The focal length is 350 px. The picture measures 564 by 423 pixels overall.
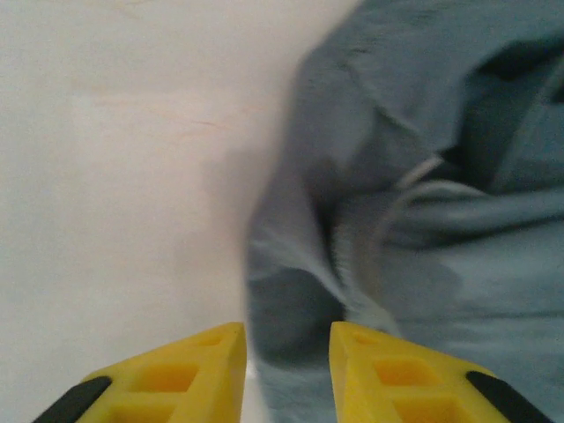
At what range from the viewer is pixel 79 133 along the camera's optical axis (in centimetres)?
12.3

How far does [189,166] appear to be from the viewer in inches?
5.03

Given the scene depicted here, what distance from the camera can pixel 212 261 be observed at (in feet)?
0.43

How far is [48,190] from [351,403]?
121mm

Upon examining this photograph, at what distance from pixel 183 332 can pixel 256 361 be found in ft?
0.10

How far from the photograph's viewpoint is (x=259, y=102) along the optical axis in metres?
0.13

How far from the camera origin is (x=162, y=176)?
0.418 ft

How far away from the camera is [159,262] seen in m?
0.13

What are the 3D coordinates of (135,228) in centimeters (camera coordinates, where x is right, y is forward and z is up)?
(-5.5, 12.8, -0.7)

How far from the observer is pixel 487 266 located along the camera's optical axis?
11.5 centimetres

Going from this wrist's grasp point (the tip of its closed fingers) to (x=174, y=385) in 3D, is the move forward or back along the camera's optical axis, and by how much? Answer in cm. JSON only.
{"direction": "back", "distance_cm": 2.1}

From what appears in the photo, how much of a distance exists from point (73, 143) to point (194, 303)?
0.240 ft

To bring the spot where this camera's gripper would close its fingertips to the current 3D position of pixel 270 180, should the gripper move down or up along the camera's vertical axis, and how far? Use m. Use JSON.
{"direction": "up", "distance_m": 0.046}

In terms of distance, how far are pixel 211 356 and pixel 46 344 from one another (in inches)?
3.75

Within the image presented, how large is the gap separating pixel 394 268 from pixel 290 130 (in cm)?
6.2

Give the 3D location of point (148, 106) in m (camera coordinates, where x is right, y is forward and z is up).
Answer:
(-0.048, 0.124, 0.038)

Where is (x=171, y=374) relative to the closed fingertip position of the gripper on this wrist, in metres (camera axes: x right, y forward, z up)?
(-0.025, -0.021, 0.000)

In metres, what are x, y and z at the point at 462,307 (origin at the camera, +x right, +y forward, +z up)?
(0.062, 0.119, -0.034)

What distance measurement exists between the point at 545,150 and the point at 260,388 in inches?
5.27

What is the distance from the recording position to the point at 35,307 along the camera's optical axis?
0.13 metres

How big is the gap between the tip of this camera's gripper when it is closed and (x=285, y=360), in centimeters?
4.4

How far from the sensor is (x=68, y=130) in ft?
0.40
